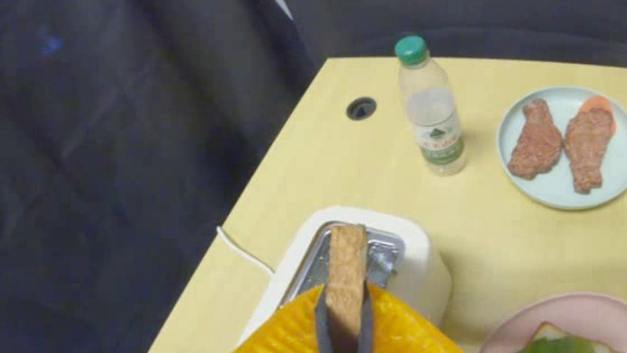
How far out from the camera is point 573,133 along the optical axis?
1.313 ft

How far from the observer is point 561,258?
348mm

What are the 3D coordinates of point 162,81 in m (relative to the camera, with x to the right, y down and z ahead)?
(-0.311, -0.212, 0.681)

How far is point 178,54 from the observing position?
0.703m

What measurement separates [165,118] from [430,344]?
72.9 centimetres

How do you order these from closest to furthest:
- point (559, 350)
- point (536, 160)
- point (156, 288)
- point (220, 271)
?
1. point (559, 350)
2. point (536, 160)
3. point (220, 271)
4. point (156, 288)

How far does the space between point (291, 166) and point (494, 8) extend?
49.1 centimetres

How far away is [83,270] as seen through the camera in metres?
0.653

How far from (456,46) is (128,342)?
109.1 cm

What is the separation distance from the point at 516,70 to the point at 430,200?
31.8 centimetres

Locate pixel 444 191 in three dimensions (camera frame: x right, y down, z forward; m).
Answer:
(0.177, 0.026, 0.479)

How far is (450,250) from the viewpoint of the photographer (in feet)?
1.405

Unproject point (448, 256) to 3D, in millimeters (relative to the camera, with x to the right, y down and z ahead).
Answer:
(164, 117, 424)

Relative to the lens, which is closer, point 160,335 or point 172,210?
point 160,335

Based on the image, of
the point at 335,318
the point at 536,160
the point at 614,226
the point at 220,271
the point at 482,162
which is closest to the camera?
the point at 335,318

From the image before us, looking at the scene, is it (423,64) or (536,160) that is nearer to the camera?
(423,64)

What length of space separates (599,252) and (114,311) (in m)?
0.924

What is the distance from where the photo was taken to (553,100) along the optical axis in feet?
1.498

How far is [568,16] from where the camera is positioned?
1.494 ft

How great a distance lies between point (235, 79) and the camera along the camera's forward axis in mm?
783

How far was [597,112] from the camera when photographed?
39.1 centimetres

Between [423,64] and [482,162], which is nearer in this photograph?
[423,64]

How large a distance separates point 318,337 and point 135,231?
29.04 inches
